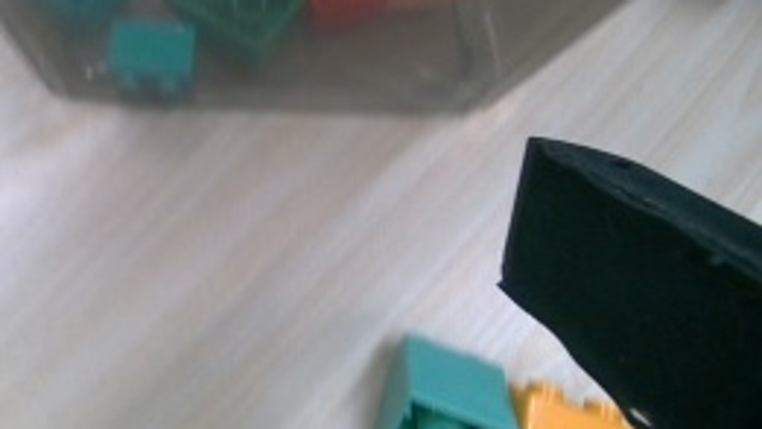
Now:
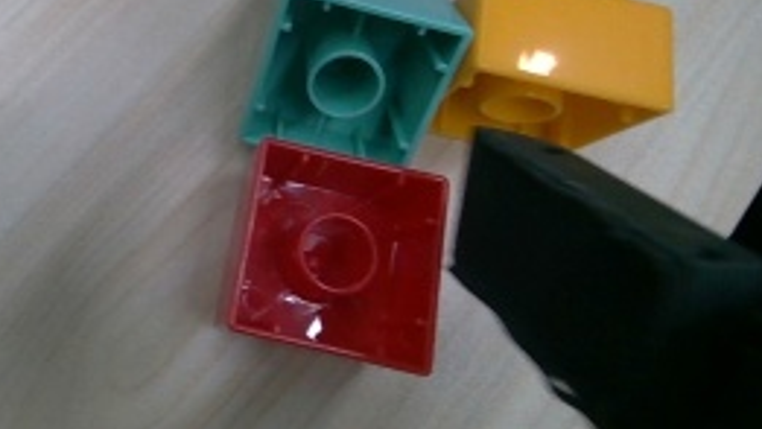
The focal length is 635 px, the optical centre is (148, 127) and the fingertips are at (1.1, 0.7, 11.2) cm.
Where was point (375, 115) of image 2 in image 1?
out of view
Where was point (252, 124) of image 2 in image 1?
out of view
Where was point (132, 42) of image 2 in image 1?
[305, 376]
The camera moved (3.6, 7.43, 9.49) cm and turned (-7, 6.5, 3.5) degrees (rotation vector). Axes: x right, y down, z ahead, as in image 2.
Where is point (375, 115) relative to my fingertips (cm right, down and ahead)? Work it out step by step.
Match in image 1: out of view, so can't triangulate
Estimated depth ≈ 12.2 cm
Right of the camera = (x - centre x) * depth / focal length = (375 - 148) * 12.2 / 635 = 4.4 cm
Down from the camera = (y - centre y) * depth / focal length = (115 - 127) * 12.2 / 635 = -0.2 cm
Offset = (right, down, depth) - fingertips = (4.4, -0.2, 12.2) - (1.1, 0.7, 11.2) = (3.3, -0.9, 1.0) cm
Between the fingers? maybe
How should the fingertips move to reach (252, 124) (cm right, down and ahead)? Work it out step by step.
Match in image 1: out of view, so can't triangulate
Estimated depth ≈ 12.1 cm
Right of the camera = (x - centre x) * depth / focal length = (252 - 148) * 12.1 / 635 = 2.0 cm
Down from the camera = (y - centre y) * depth / focal length = (124 - 127) * 12.1 / 635 = -0.1 cm
Offset = (right, down, depth) - fingertips = (2.0, -0.1, 12.1) - (1.1, 0.7, 11.2) = (0.9, -0.8, 0.9) cm
Between the fingers? maybe
